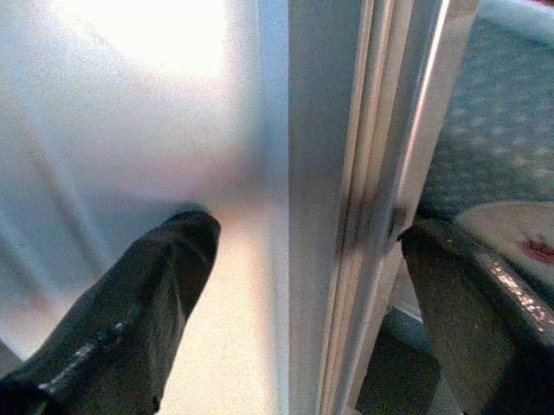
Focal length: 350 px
Input: Guess how far the point at x=124, y=84 is from the lens. A rough figure will do.
Output: From the viewpoint of this photo, the point at x=124, y=84 is 76 millimetres away.
Input: distance from camera to the point at x=294, y=13? A rough figure will do.
Output: The distance between the lens and the point at x=294, y=13 is 82 millimetres.
Input: The point at x=124, y=84 is how far from the point at x=294, y=13? A rough figure will do.
Output: The point at x=294, y=13 and the point at x=124, y=84 sit about 42 millimetres from each other.
Input: What depth does the camera see the point at x=205, y=119 at? A rough figure will do.
Output: Relative to the camera, the point at x=205, y=119 sits at a depth of 87 millimetres.
Input: From this vantage point, how far off is the point at x=45, y=121? A rough figure will do.
Output: In this image, the depth of the point at x=45, y=121 is roughly 74 millimetres.
Input: How far is the point at x=264, y=161 from me, looking through this camera? A rough figure will do.
Output: The scene depth at the point at x=264, y=161 is 100 millimetres.
Input: The point at x=144, y=172 and the point at x=45, y=121: distance? A rough figure will do.
Output: The 3D distance between the point at x=144, y=172 and the point at x=45, y=121 comes to 23 millimetres.
